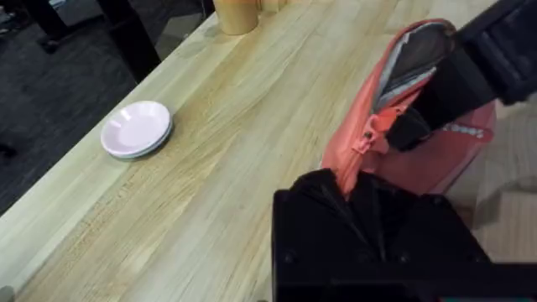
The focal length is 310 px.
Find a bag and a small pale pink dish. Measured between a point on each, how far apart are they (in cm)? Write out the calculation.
Bag: at (419, 164), depth ≈ 21.4 cm
Small pale pink dish: at (136, 129), depth ≈ 35.2 cm
Gap in the image plane ≈ 26.0 cm
Depth gap = 35.2 − 21.4 = 13.8 cm
Distance = √(gap in the image plane² + depth gap²) = √(26.0² + 13.8²) = 29.4 cm
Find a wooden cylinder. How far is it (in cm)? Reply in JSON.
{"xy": [237, 16], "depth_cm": 43.1}
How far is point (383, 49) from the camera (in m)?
0.386
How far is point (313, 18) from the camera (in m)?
0.450
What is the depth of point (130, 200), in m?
0.304
